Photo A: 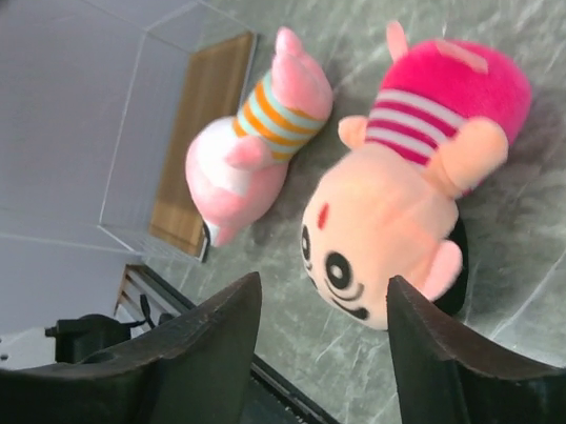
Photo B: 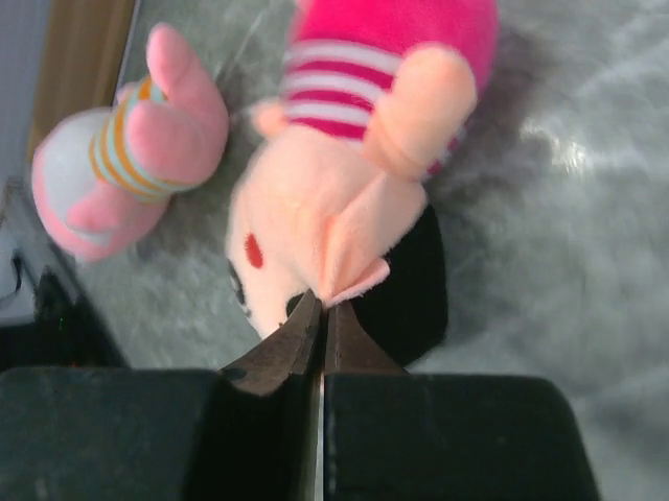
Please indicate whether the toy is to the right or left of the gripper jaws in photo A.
Right.
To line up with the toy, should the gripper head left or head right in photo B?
Left.
